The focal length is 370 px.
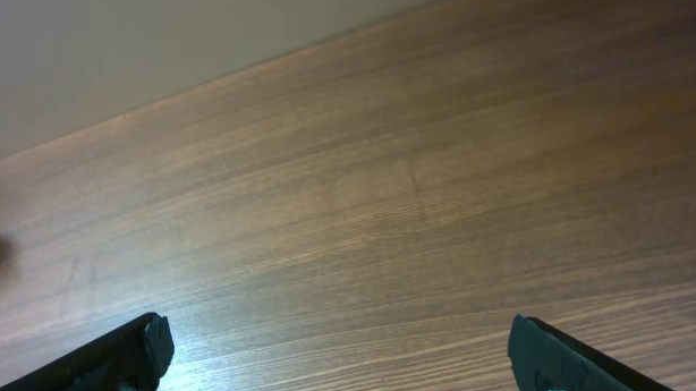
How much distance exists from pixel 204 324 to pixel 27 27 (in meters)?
0.489

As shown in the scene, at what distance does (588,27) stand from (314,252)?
468 millimetres

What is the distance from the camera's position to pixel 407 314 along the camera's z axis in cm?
36.2

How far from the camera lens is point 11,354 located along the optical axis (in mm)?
447

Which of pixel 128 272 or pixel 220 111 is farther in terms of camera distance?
pixel 220 111

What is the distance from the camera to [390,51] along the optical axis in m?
0.564

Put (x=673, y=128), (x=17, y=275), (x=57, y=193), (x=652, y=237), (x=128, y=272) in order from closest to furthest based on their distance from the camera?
(x=652, y=237)
(x=673, y=128)
(x=128, y=272)
(x=17, y=275)
(x=57, y=193)

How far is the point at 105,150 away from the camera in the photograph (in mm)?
612

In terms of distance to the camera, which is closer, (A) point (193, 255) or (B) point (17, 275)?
(A) point (193, 255)

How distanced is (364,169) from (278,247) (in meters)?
0.143

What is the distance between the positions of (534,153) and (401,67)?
0.228 meters

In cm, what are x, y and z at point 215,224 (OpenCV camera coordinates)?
(-17.2, 3.8, 47.4)

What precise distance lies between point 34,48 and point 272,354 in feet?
1.846

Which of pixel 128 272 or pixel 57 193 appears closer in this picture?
pixel 128 272

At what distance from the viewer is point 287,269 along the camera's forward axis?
1.373 feet

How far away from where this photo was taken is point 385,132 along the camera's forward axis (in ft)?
1.595

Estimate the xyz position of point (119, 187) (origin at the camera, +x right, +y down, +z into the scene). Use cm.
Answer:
(-35.2, -1.2, 55.6)

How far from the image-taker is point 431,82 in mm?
512

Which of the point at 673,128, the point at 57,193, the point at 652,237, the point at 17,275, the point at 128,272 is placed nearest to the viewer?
the point at 652,237

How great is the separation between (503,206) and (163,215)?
1.433 feet

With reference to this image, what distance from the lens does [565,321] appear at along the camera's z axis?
0.328 m

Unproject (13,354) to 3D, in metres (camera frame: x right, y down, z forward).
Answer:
(-0.419, 0.199, 0.447)

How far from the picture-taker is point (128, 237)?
1.641 ft
